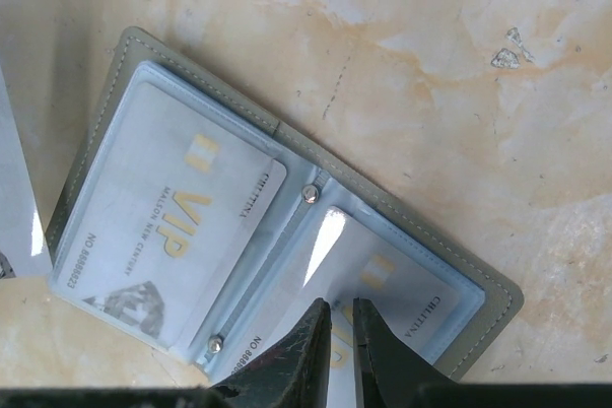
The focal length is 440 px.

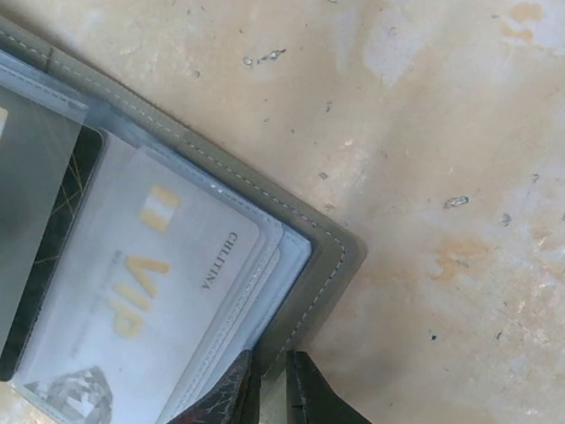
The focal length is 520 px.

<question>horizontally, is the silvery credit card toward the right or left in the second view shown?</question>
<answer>left</answer>
